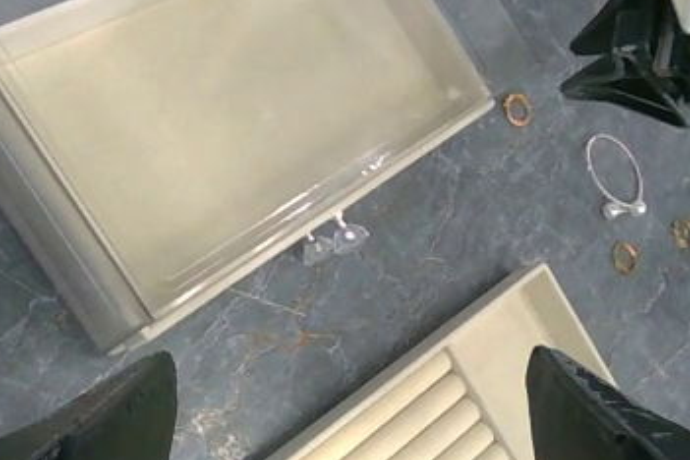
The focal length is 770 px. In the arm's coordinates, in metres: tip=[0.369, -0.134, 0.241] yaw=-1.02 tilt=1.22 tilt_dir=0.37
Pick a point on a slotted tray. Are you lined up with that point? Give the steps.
Slotted tray: pixel (386, 455)
Spot straight below the gripper: (133, 447)
Offset right in the image ≈ 0.125 m
Offset up in the image ≈ -0.001 m
Image right, in the arm's axes = (cos(yaw), sin(yaw)) = (cos(-1.02), sin(-1.02)) = (0.523, -0.852)
Image up, in the arm's axes = (-sin(yaw), cos(yaw)) = (0.852, 0.523)
Move = offset right · image right + offset up · image up = 0.125 · (0.523, -0.852) + (-0.001) · (0.852, 0.523) = (0.065, -0.107) m
New position = tip + move = (0.369, -0.134) + (0.065, -0.107) = (0.434, -0.241) m
Distance to move = √(0.065² + (-0.107)²) = 0.125 m
Lined up (within 0.02 m)? 0.125 ≥ 0.02, so no
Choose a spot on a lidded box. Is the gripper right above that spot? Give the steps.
Lidded box: pixel (211, 91)
Spot straight below the gripper: (133, 447)
Offset right in the image ≈ 0.015 m
Offset up in the image ≈ 0.161 m
Image right, in the arm's axes = (cos(yaw), sin(yaw)) = (cos(-1.02), sin(-1.02)) = (0.523, -0.852)
Image up, in the arm's axes = (-sin(yaw), cos(yaw)) = (0.852, 0.523)
Move = offset right · image right + offset up · image up = 0.015 · (0.523, -0.852) + 0.161 · (0.852, 0.523) = (0.145, 0.071) m
New position = tip + move = (0.369, -0.134) + (0.145, 0.071) = (0.514, -0.063) m
Distance to move = √(0.145² + 0.071²) = 0.161 m
Lined up (within 0.02 m)? 0.161 ≥ 0.02, so no
